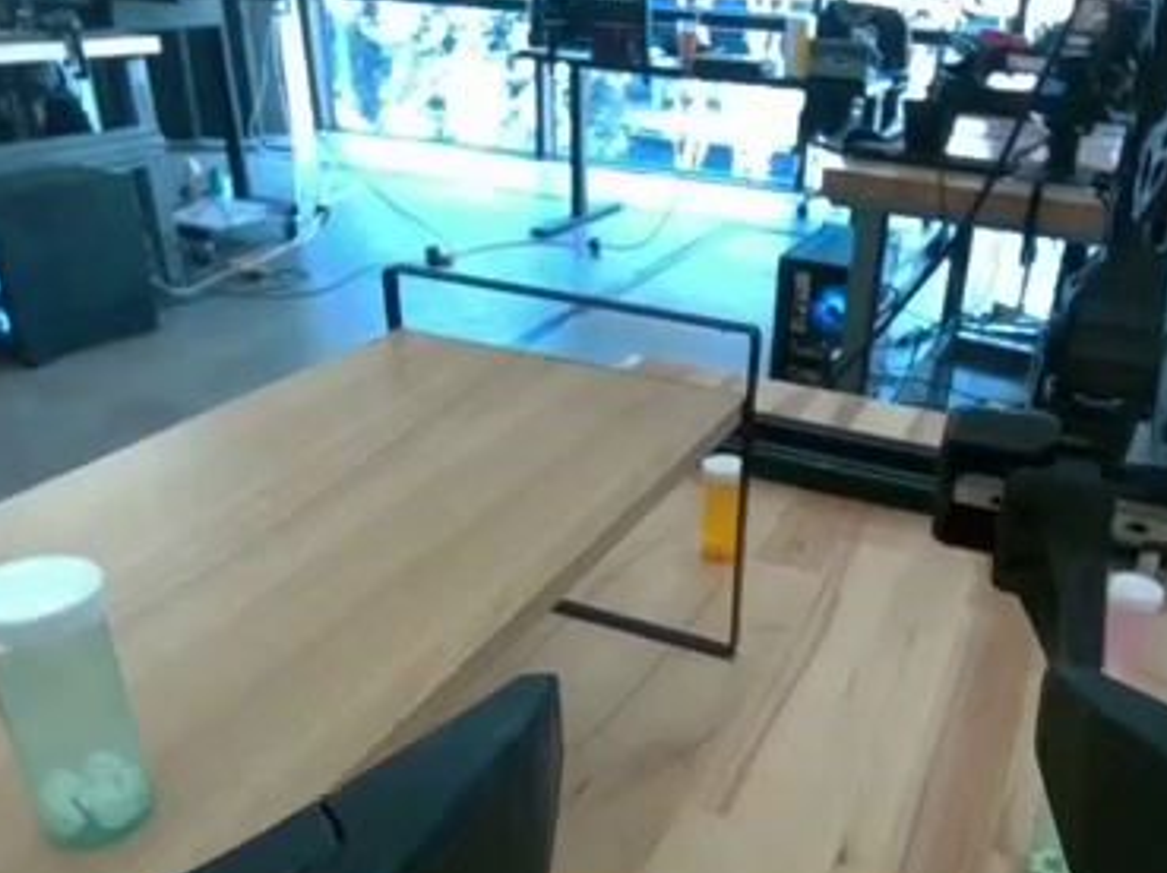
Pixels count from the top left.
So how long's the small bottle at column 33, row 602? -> At full length, the small bottle at column 33, row 602 measures close to 65 mm.
